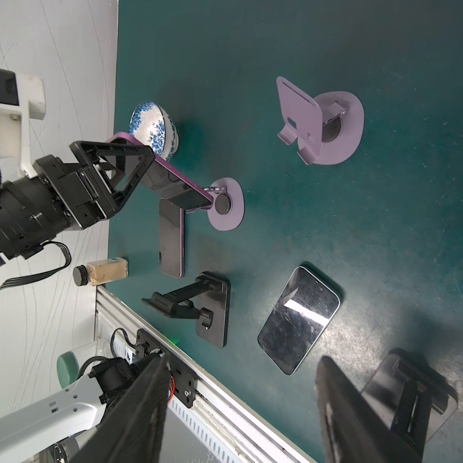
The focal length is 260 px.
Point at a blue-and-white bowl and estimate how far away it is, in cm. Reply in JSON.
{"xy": [152, 126], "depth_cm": 46.5}
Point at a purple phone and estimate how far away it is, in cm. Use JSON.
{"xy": [165, 180], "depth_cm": 34.1}
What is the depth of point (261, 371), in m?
0.415
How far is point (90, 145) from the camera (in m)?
0.243
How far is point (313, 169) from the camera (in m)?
0.350
